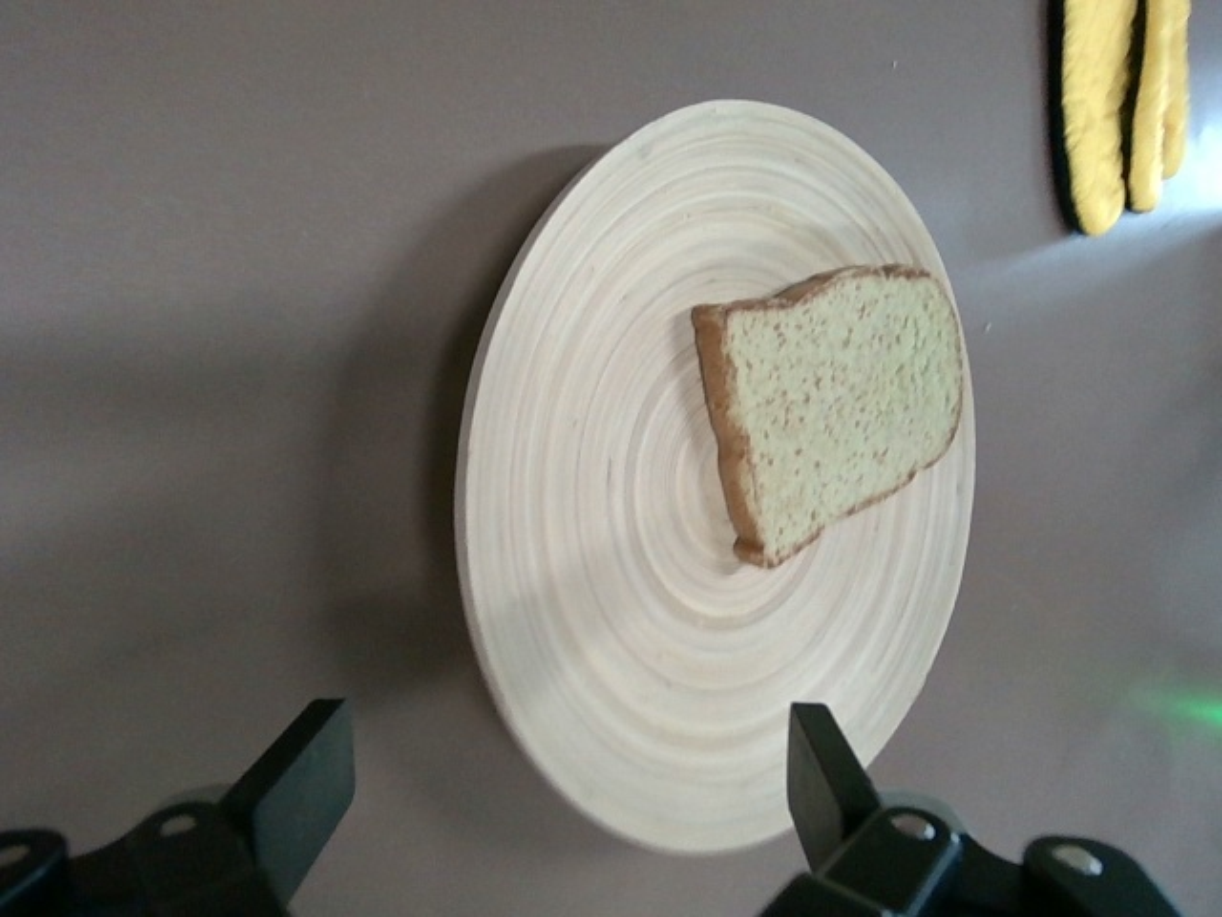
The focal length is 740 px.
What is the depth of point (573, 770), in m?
0.271
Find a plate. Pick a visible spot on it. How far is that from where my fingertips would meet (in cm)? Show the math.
Where the fingertips would meet: at (570, 746), depth ~ 16.4 cm
Plate: at (646, 660), depth ~ 30.4 cm
Forward = object depth - fingertip depth = 30.4 - 16.4 = 14.0 cm
Right of the fingertips ~ 2.2 cm
Down from the fingertips ~ 1.7 cm
Total distance = sqrt(forward**2 + right**2 + down**2) = sqrt(14.0**2 + 2.2**2 + 1.7**2) = 14.3 cm
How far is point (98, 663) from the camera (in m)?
0.201
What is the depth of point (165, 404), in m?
0.208
